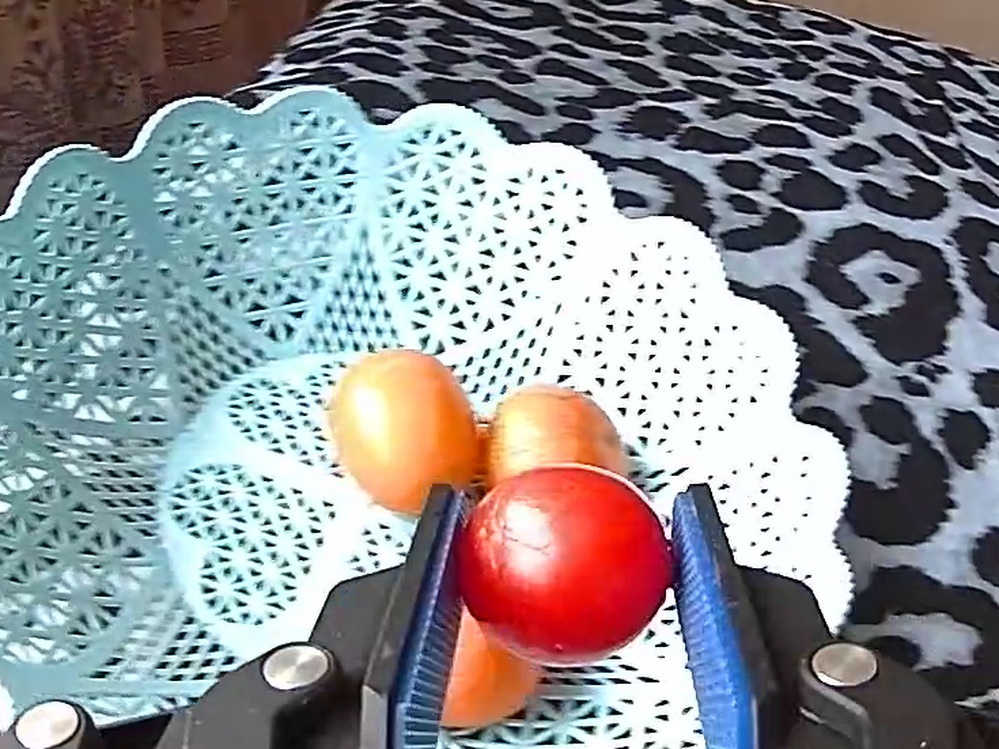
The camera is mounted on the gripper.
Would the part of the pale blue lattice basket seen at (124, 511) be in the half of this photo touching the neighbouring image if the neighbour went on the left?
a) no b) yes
b
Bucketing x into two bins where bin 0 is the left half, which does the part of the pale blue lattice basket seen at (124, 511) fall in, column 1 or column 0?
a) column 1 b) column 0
b
